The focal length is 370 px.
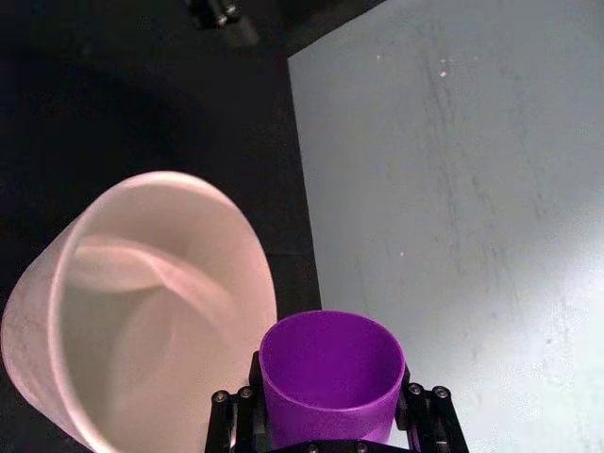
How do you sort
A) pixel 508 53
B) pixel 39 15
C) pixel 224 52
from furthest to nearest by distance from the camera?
1. pixel 508 53
2. pixel 224 52
3. pixel 39 15

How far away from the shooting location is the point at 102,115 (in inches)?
9.43

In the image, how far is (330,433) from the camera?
12.0 centimetres

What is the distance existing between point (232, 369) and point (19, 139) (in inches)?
6.70

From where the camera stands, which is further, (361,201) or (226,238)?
(361,201)

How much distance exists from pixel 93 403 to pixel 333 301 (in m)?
0.617

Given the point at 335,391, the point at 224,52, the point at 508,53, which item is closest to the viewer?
the point at 335,391

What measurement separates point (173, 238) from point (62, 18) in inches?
6.06

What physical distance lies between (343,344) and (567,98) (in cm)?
67.3

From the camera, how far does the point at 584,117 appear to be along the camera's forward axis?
59.9cm

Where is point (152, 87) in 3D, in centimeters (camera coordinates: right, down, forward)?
(-11.4, -10.7, 28.4)

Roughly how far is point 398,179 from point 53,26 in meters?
0.614

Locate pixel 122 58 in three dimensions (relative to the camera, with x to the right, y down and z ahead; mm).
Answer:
(-128, -121, 264)

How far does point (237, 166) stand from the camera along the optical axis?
364 mm

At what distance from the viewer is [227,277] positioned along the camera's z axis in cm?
23.7

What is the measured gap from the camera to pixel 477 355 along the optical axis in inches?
25.19

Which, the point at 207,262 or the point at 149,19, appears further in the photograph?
the point at 149,19

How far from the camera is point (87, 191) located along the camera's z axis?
0.220m

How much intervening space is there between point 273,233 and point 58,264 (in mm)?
275

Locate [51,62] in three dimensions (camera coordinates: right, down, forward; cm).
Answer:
(-14.7, -9.7, 21.6)

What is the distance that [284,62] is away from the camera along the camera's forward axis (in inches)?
19.93

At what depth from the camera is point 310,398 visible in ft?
0.543

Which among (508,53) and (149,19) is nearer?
(149,19)
